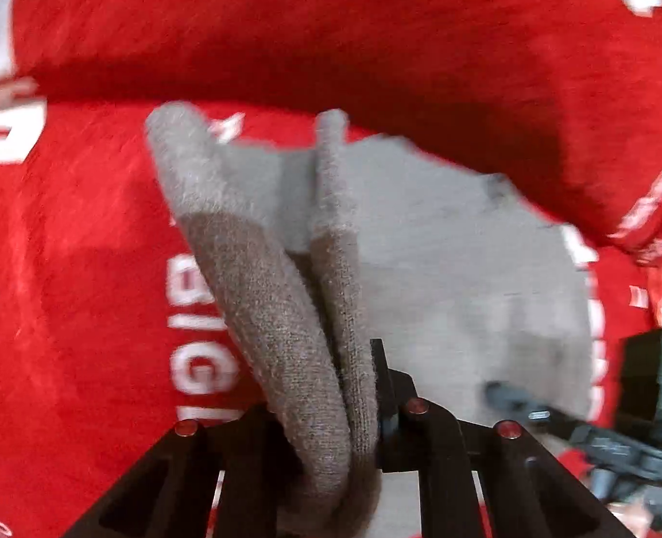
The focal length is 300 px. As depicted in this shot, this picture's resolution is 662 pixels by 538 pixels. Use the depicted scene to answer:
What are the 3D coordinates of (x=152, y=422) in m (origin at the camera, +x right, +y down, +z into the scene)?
(-0.104, 0.087, 0.134)

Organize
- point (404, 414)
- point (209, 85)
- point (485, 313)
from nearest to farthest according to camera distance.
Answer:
1. point (404, 414)
2. point (209, 85)
3. point (485, 313)

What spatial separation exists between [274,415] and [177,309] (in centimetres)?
10.6

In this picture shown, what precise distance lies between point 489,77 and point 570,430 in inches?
8.31

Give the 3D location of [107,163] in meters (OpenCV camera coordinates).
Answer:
(-0.160, -0.074, 0.159)

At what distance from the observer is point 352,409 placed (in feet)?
0.262

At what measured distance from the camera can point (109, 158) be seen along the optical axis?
160 mm

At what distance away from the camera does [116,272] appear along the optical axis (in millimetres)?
147

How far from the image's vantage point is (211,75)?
0.525 ft

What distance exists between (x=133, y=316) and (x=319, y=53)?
187 millimetres

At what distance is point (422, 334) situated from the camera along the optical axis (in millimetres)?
184

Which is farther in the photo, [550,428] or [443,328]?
[443,328]

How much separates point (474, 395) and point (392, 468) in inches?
5.40

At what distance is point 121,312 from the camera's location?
0.143m

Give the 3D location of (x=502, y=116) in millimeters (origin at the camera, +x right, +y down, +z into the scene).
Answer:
(122, -111, 170)

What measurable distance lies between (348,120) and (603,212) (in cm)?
35.4

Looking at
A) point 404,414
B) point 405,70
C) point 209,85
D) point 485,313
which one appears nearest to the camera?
point 404,414

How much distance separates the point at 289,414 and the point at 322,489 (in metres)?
0.025

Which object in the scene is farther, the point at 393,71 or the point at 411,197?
the point at 411,197

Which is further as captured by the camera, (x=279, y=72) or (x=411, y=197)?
(x=411, y=197)

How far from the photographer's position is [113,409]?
127 millimetres

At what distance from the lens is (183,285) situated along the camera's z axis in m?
0.158

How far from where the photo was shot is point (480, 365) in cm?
18.9
